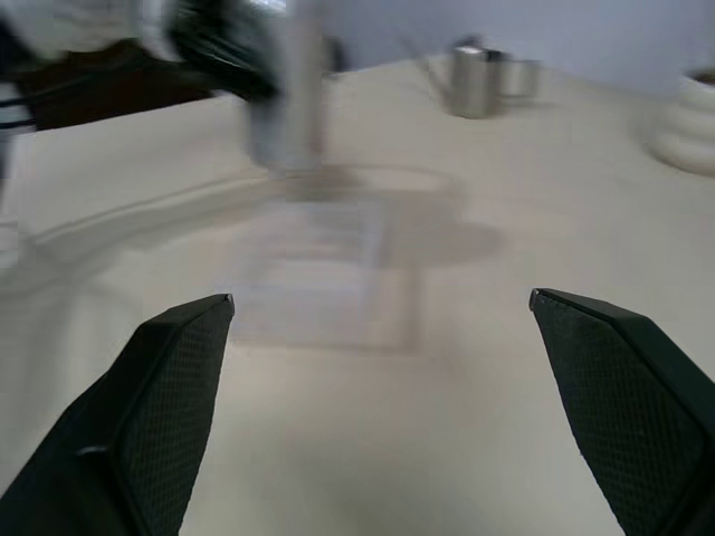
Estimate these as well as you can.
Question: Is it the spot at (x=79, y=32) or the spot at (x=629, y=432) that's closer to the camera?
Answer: Of the spot at (x=79, y=32) and the spot at (x=629, y=432), the one in front from the camera's view is the spot at (x=629, y=432).

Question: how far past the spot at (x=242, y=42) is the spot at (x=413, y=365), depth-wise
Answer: In this image, the spot at (x=413, y=365) is behind the spot at (x=242, y=42) by roughly 47 mm.

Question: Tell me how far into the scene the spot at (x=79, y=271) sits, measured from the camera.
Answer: Along the camera's viewing axis, the spot at (x=79, y=271) is 382 mm out.

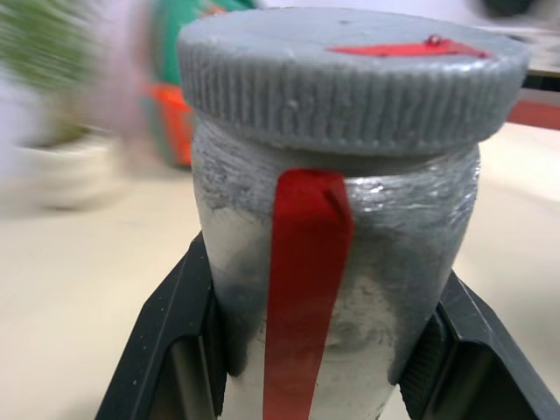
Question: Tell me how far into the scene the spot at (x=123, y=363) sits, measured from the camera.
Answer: Along the camera's viewing axis, the spot at (x=123, y=363) is 56 mm out.

